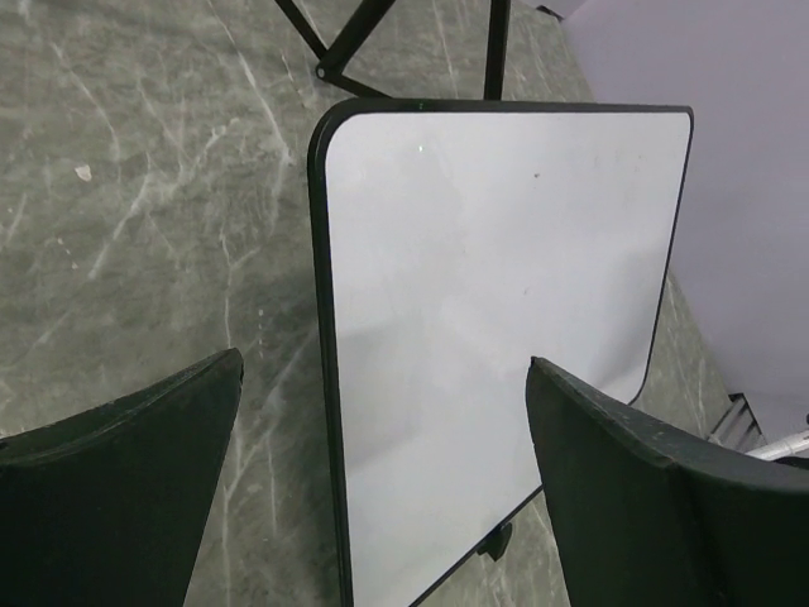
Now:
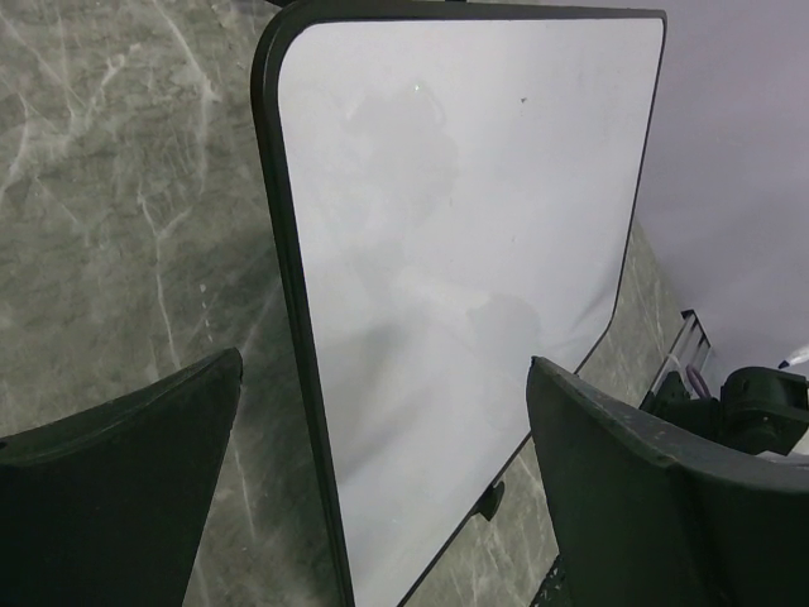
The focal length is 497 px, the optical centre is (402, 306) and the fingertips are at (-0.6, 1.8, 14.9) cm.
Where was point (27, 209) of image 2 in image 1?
[138, 236]
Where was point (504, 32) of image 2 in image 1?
[519, 122]
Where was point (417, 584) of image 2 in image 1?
[416, 604]
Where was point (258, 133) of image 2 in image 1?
[309, 189]
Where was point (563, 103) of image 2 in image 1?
[578, 180]
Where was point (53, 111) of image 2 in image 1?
[168, 166]
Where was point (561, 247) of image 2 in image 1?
[578, 306]
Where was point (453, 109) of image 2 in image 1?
[469, 179]
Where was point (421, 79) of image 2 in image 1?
[443, 155]
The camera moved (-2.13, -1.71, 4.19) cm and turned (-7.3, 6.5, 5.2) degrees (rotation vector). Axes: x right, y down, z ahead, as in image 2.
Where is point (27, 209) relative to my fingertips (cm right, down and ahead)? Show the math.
In image 1: (138, 236)
Lens distortion: small, but the parallax is too slight for a reliable depth
Estimated depth ~ 23.5 cm
Right of the camera ~ -18.0 cm
Down from the camera ~ -4.7 cm
Offset = (right, down, depth) - fingertips = (-18.0, -4.7, 23.5) - (-0.6, 1.8, 14.9) = (-17.4, -6.5, 8.6) cm
Would closing now pinch that exact spot? no
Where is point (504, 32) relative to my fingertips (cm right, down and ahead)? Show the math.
In image 1: (519, 122)
Lens distortion: small
Without the rotation = (519, 122) rotated by (7.3, -6.5, -5.2) degrees = (445, 42)
Disparity in x = 445 - 504 = -59 px
Pixels from centre = 445 - 402 = 43 px
Depth = (focal length * move right - pixels from centre * move ahead) / disparity = (497 * (-2.13) - 43 * 4.19) / (-59) = (-1058.61 - 180.17) / (-59) = -1238.78 / (-59) = 21.0 cm
Right of the camera ~ 4.4 cm
Down from the camera ~ -11.7 cm
Offset = (right, down, depth) - fingertips = (4.4, -11.7, 21.0) - (-0.6, 1.8, 14.9) = (5.0, -13.5, 6.1) cm
Would closing now pinch that exact spot? no
